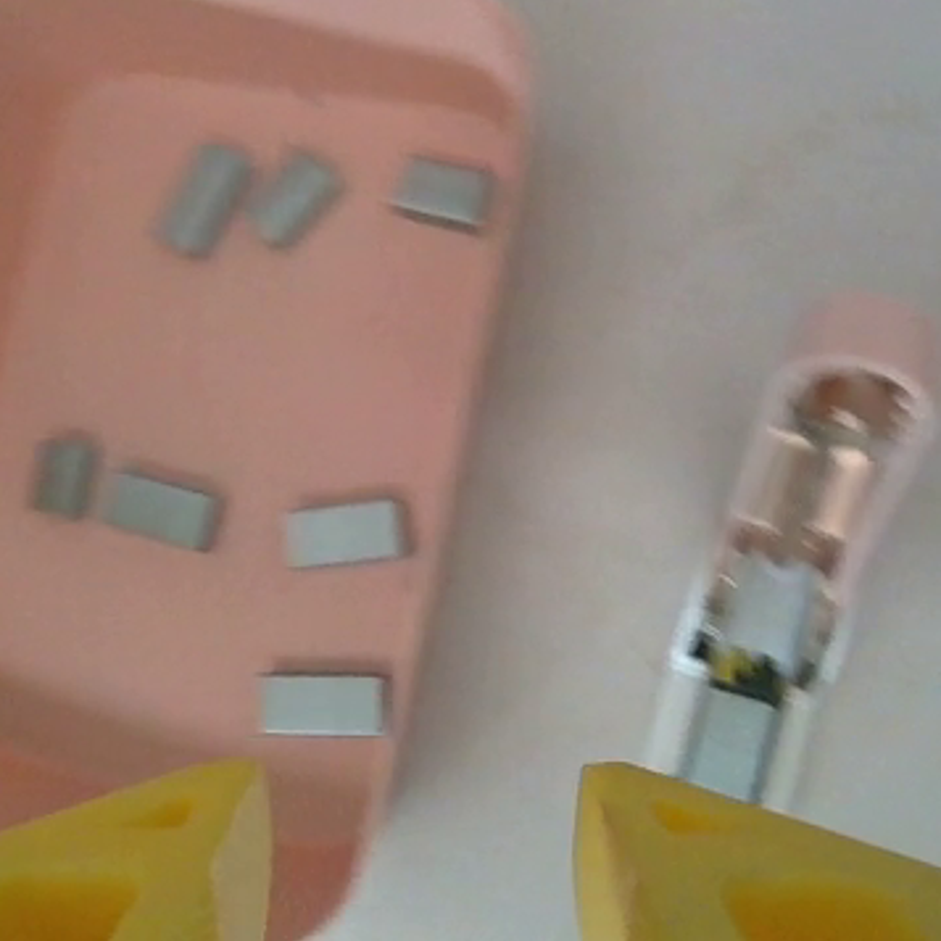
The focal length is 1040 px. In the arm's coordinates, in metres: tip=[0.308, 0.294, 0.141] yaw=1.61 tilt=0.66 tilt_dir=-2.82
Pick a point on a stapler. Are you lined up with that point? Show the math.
Stapler: pixel (799, 573)
Spot straight below the gripper: (548, 701)
Gap right in the image: about 0.047 m
Gap up in the image: about 0.024 m
Image right, in the arm's axes = (cos(yaw), sin(yaw)) = (cos(1.61), sin(1.61)) = (-0.039, 0.999)
Image up, in the arm's axes = (-sin(yaw), cos(yaw)) = (-0.999, -0.039)
Move = gap right * image right + gap up * image up = 0.047 * (-0.039, 0.999) + 0.024 * (-0.999, -0.039) = (-0.026, 0.046) m
Target = tip + move = (0.308, 0.294) + (-0.026, 0.046) = (0.282, 0.340) m
Length of the move = sqrt((-0.026)^2 + 0.046^2) = 0.053 m
Lined up (within 0.02 m)? 0.053 >= 0.02, so no
